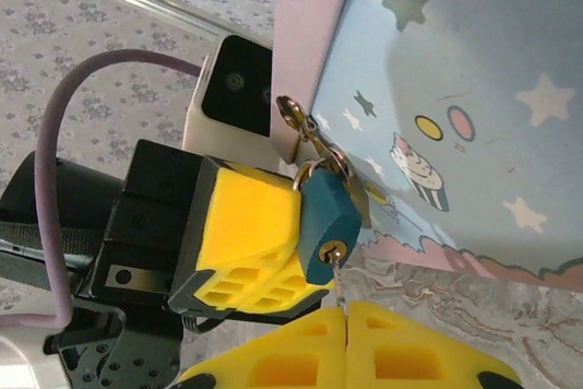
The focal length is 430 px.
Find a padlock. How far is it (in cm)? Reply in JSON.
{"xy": [331, 219], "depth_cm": 11.2}
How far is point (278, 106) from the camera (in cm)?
13.6
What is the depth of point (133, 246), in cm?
17.9
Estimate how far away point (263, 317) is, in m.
0.181
